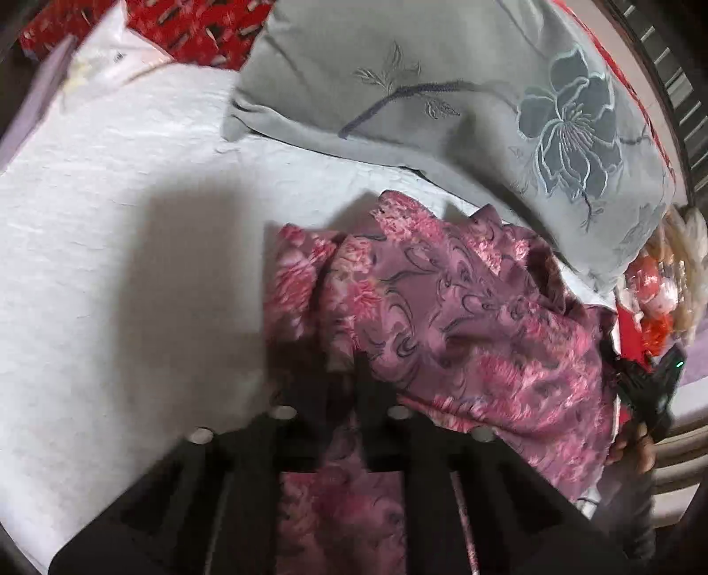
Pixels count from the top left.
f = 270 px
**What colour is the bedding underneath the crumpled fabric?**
The bedding under the fabric is white.

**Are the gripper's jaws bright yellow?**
No, they are black

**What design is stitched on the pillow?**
A large flower and leafy branches

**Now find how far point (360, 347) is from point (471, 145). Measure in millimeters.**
177 mm.

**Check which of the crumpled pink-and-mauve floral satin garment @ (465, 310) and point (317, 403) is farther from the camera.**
The crumpled pink-and-mauve floral satin garment @ (465, 310).

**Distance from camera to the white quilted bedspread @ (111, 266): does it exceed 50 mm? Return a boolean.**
True

